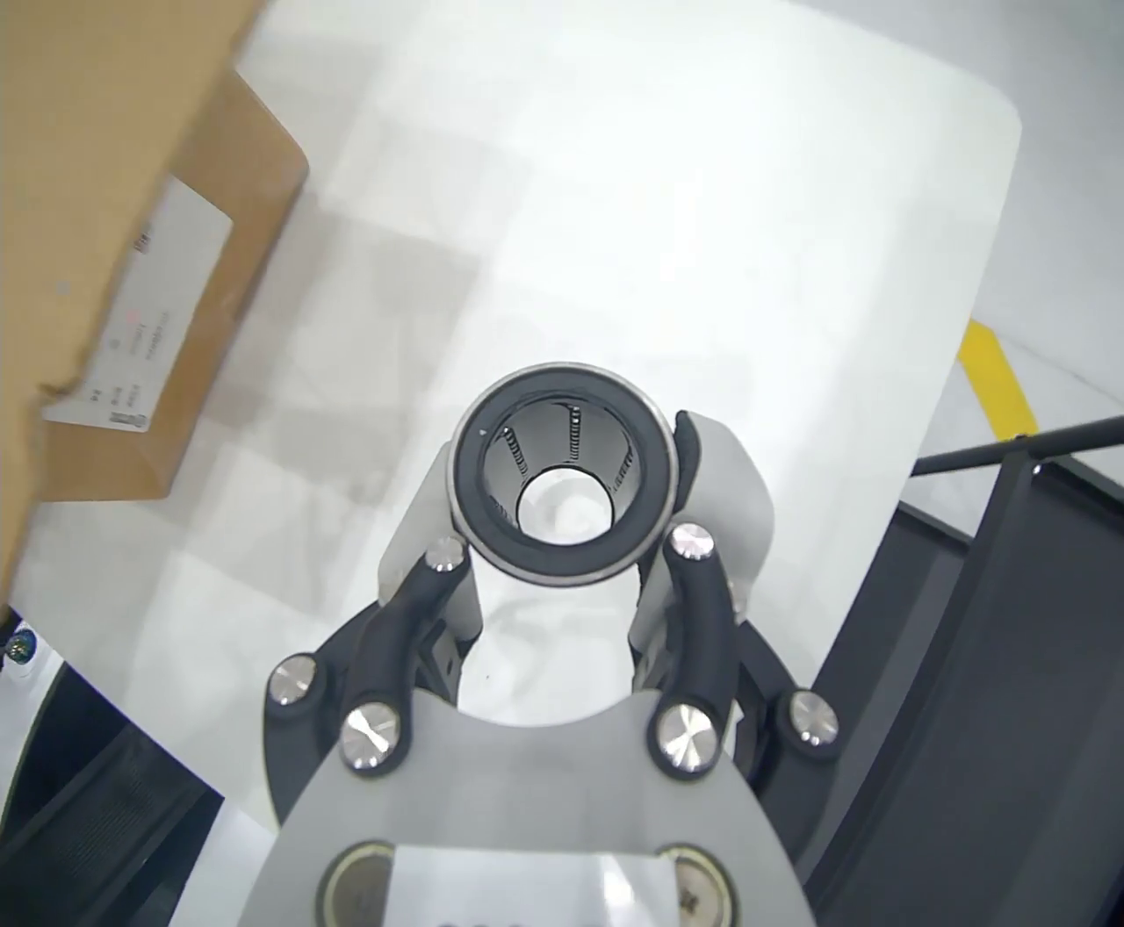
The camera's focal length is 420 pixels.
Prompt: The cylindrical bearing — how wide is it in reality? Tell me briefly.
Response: Close to 50 millimeters.

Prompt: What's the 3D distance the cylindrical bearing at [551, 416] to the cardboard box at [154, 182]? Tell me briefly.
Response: Around 110 millimeters.

